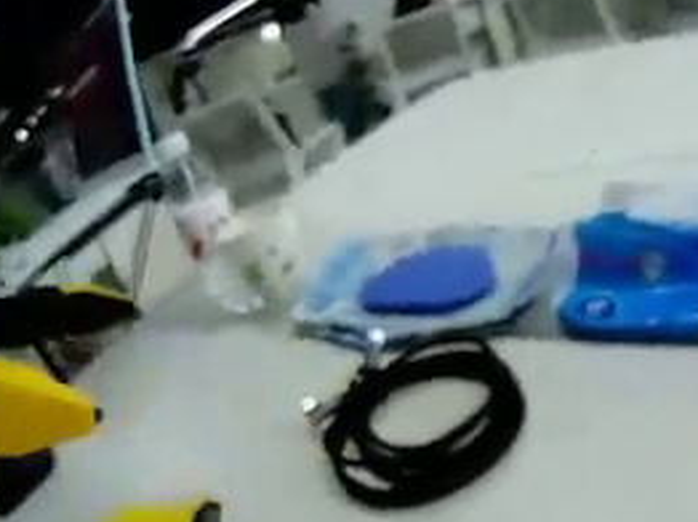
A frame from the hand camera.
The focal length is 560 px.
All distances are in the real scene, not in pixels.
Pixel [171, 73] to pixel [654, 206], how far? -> 540.0 cm.
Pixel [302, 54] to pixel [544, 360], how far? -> 370.2 cm.
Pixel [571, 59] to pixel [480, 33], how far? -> 256.8 cm.
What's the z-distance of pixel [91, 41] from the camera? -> 75.0 cm.
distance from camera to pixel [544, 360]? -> 28.9 cm.
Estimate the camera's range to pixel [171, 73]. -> 502.3 cm.
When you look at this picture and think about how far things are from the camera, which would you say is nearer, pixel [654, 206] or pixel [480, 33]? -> Pixel [654, 206].
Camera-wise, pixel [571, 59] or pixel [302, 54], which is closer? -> Pixel [571, 59].
